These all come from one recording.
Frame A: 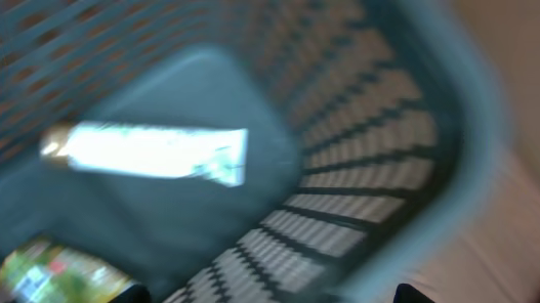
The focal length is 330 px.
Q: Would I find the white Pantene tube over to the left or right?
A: Left.
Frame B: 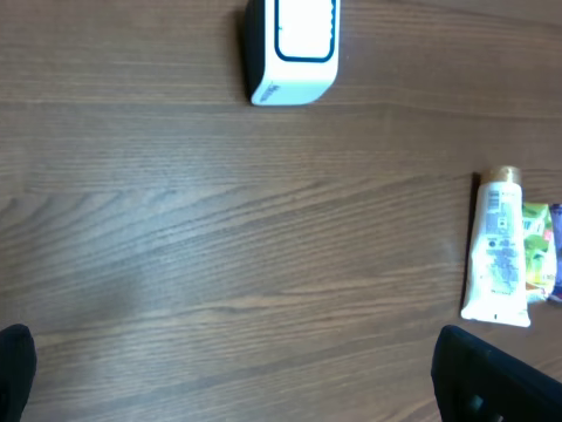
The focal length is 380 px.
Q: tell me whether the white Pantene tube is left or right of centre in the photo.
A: Right.
